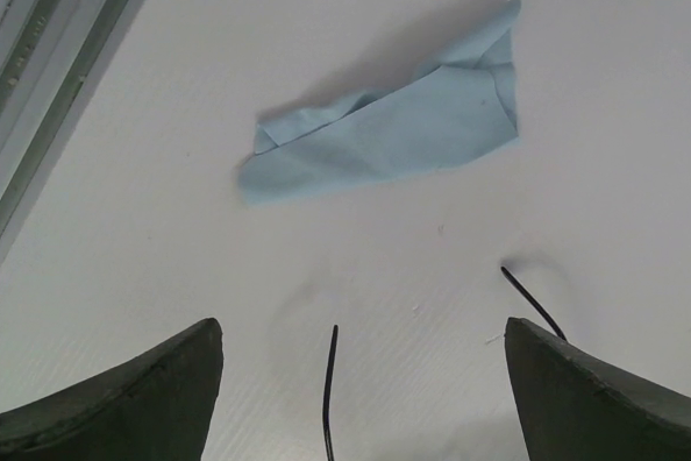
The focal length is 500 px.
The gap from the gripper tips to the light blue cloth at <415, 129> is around 126 mm.
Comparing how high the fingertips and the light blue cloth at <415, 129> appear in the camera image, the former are lower.
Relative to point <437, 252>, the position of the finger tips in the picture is lower.
